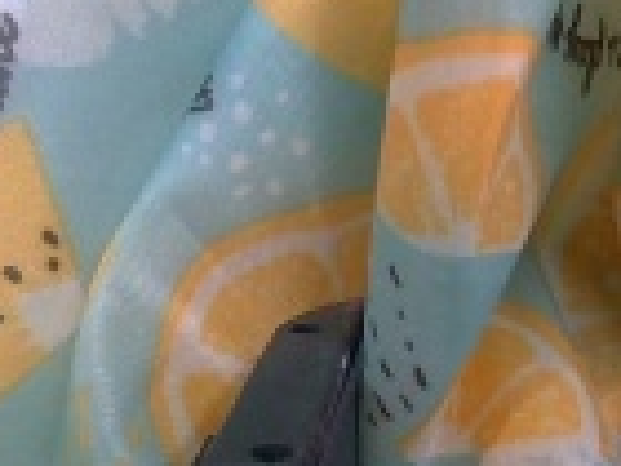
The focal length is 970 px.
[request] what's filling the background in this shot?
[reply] it's all folds of light blue-green material with an orange slice pattern.
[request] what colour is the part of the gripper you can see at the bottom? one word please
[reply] black
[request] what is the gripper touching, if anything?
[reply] looks like the patterned cloth
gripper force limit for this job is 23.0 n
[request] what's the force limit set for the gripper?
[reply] the gripper force limit is 23.0 n.
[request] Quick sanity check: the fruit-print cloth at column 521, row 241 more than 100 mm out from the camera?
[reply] no
